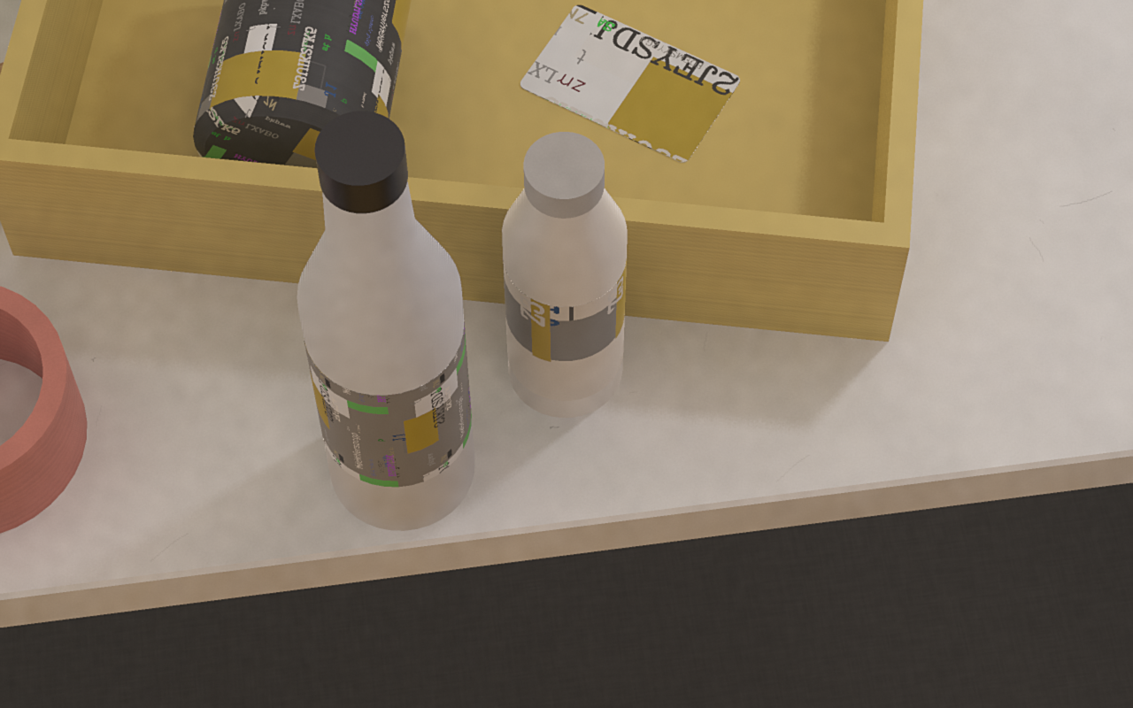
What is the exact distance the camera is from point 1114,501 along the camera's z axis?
2050mm

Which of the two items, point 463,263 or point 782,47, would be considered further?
point 782,47

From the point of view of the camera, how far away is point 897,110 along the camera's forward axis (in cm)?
100.8

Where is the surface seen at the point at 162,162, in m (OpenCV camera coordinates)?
(-0.165, -0.078, 0.996)

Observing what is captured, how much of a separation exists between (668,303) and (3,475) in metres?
0.283

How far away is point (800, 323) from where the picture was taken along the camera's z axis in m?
1.035

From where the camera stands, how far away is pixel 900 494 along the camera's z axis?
1016 millimetres

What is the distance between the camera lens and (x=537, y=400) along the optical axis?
1.015m

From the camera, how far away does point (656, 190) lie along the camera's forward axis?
107.5 centimetres

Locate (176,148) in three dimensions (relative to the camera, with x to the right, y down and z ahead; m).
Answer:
(-0.173, -0.091, 1.087)

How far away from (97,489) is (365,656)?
995 millimetres

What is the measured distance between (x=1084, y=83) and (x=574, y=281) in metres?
0.306

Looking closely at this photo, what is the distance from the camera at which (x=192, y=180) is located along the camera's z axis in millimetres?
993

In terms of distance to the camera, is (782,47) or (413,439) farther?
(782,47)

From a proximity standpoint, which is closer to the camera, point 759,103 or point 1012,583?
point 759,103

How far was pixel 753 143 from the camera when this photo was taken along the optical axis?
1087 millimetres

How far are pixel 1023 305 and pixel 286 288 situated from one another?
31.7 cm
